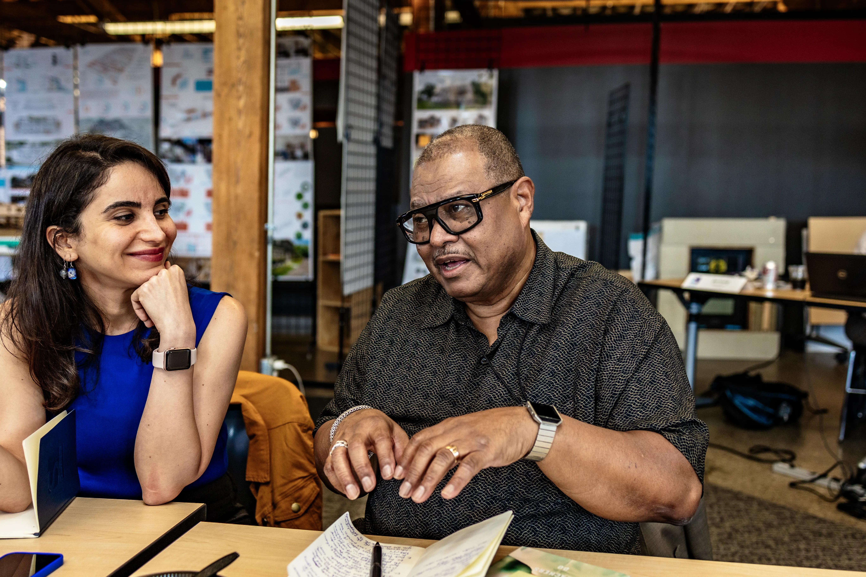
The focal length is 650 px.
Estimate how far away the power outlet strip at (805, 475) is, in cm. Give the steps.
Opposite edges: (771, 465), (840, 486)
Real span ≈ 38.7 cm
Span in the image = √((840 − 771)² + (486 − 465)²) = 72 px
Depth = focal length × real span / span in the image = 650 × 38.7 / 72 = 349.4 cm
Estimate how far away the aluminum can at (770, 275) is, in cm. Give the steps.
Opposite edges: (769, 260), (769, 289)
Real span ≈ 20.0 cm
Span in the image = 289 − 260 = 29 px
Depth = focal length × real span / span in the image = 650 × 20.0 / 29 = 448.3 cm
